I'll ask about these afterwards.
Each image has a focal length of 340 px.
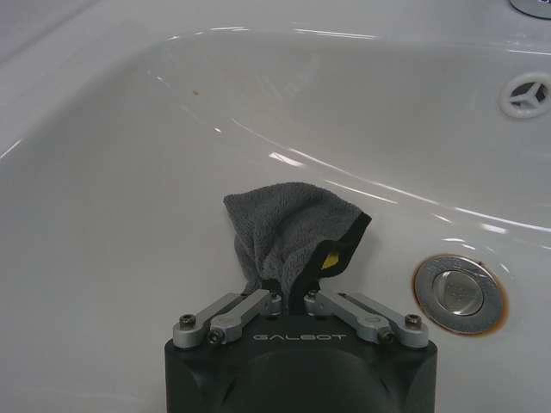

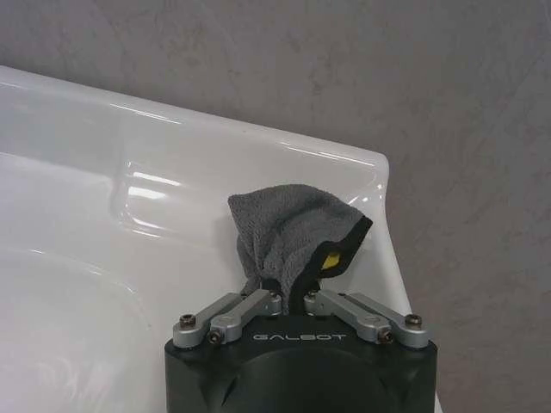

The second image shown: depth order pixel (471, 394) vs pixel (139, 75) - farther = pixel (471, 394)
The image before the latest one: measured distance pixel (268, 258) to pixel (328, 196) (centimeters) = 6.3
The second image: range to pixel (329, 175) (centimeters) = 27.3
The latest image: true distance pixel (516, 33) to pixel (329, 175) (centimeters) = 16.5
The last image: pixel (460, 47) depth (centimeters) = 24.3
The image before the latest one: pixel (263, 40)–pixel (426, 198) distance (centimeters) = 18.2
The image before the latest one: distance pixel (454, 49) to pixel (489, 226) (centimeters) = 13.7
